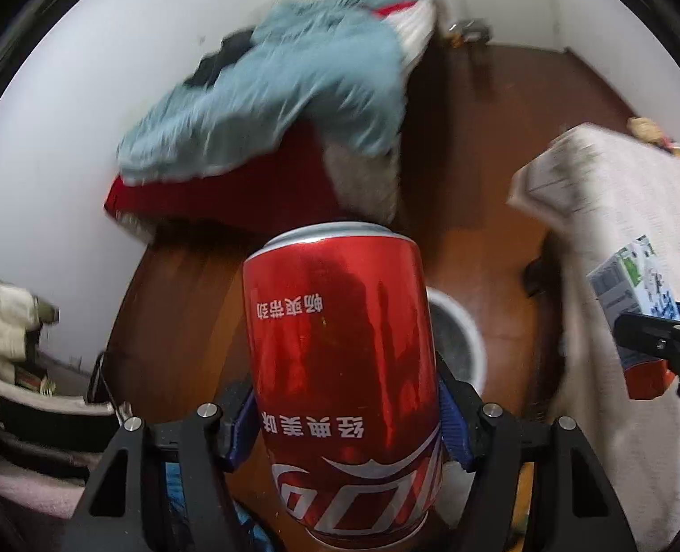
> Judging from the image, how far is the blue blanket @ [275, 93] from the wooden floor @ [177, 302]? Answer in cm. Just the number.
100.6
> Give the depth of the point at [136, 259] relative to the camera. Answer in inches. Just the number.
53.3
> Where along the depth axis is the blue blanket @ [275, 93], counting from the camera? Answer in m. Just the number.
0.413
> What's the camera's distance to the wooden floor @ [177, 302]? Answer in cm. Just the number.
107.3
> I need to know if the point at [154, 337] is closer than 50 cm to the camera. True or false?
false
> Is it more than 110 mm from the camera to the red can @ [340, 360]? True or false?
false
